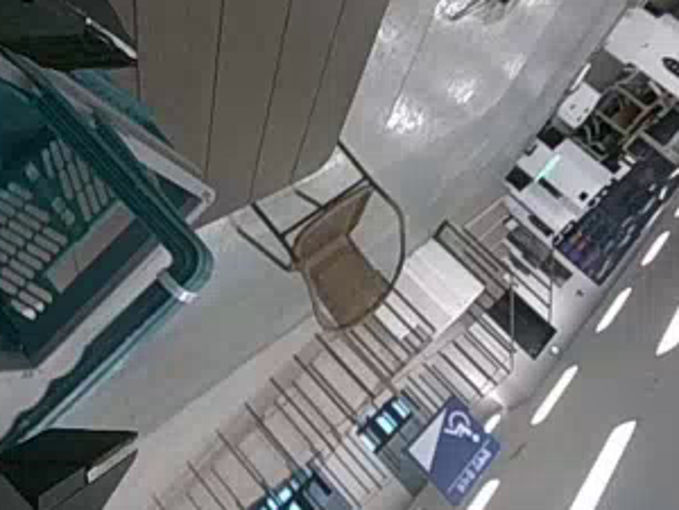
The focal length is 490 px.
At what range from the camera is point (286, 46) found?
552 millimetres

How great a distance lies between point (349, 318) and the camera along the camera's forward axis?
2.15m

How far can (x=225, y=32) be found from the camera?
0.48 meters

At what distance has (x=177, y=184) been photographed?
36.7cm

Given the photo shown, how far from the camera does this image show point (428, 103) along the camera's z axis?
9.731 feet

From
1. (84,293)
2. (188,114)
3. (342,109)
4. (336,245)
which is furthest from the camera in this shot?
(336,245)

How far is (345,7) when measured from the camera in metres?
0.57

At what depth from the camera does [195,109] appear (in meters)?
0.53

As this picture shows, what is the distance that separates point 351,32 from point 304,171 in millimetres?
247

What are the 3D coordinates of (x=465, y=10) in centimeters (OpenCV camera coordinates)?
(63.7, -124.0, 243.8)

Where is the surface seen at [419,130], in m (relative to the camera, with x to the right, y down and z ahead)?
(0.527, -0.813, 3.176)

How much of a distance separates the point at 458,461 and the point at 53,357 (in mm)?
3844

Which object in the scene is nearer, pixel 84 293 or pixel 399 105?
pixel 84 293

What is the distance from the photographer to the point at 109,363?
0.693ft

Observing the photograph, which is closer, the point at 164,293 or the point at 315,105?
the point at 164,293

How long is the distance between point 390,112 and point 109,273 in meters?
2.51

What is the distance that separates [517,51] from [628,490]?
310.9 cm

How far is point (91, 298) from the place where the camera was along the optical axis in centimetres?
37.9

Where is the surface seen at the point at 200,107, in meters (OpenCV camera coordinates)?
(-0.147, -0.157, 0.535)

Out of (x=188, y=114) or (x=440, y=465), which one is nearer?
(x=188, y=114)

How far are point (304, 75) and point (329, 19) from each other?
0.07 meters

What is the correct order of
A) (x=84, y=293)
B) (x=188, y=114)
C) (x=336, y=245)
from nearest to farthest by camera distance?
(x=84, y=293)
(x=188, y=114)
(x=336, y=245)

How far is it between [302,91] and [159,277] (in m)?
0.48
